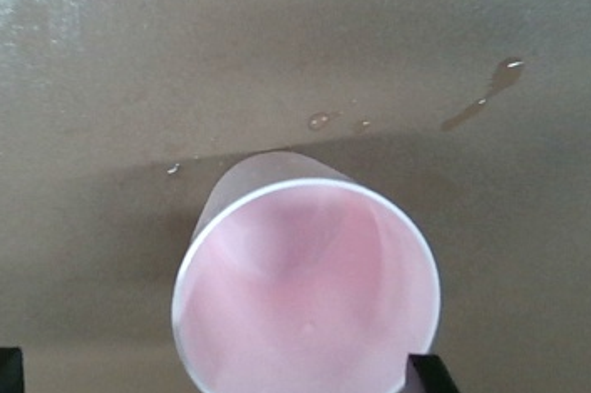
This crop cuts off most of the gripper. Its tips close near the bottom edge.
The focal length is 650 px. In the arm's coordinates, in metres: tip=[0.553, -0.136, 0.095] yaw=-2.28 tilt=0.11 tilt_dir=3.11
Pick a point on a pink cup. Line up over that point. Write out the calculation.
Pink cup: pixel (339, 338)
Spot straight below the gripper: (214, 301)
Error right in the picture ≈ 0.043 m
Error up in the picture ≈ -0.016 m
Picture right, in the arm's axes = (cos(yaw), sin(yaw)) = (cos(-2.28), sin(-2.28)) = (-0.651, -0.759)
Picture up, in the arm's axes = (-sin(yaw), cos(yaw)) = (0.759, -0.651)
Move = error right × picture right + error up × picture up = 0.043 × (-0.651, -0.759) + (-0.016) × (0.759, -0.651) = (-0.040, -0.022) m
New position = tip + move = (0.553, -0.136) + (-0.040, -0.022) = (0.513, -0.158) m
Length of the move = √((-0.040)² + (-0.022)²) = 0.046 m
Lined up before the move (within 0.02 m)? 0.046 ≥ 0.02, so no
